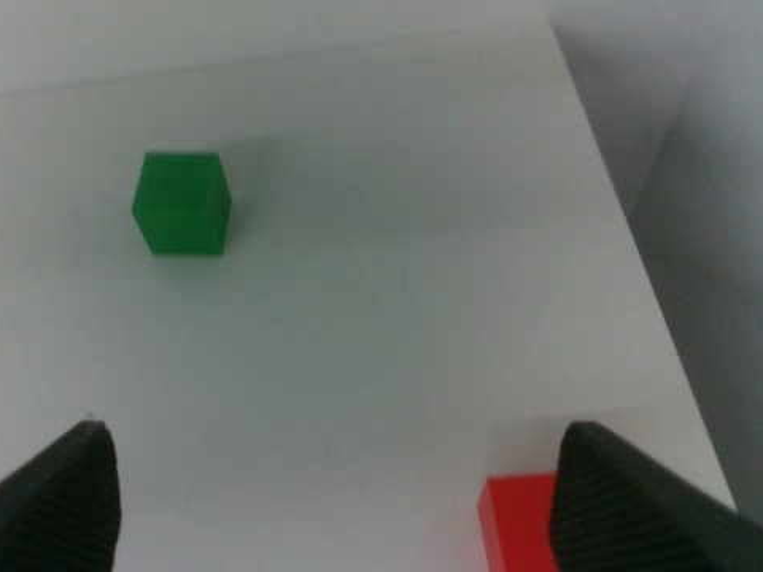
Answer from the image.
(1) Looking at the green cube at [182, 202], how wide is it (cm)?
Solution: Approx. 7.1 cm
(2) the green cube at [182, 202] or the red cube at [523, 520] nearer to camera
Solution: The red cube
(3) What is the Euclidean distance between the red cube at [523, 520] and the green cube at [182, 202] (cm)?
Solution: Approx. 27.5 cm
